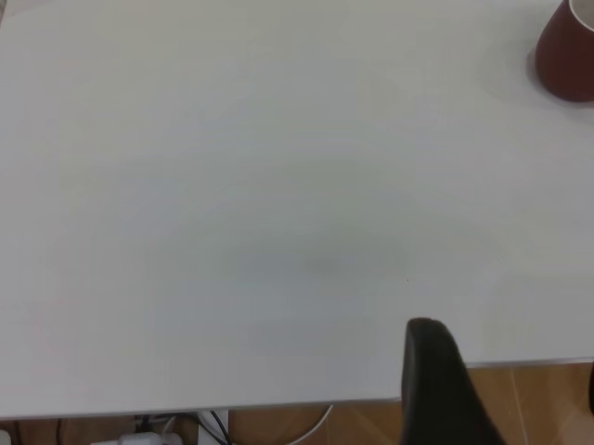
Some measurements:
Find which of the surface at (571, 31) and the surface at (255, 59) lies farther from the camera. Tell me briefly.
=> The surface at (255, 59).
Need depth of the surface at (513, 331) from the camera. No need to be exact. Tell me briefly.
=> Looks like 454 mm.
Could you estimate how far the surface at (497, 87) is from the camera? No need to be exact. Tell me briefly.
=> 557 mm or so.
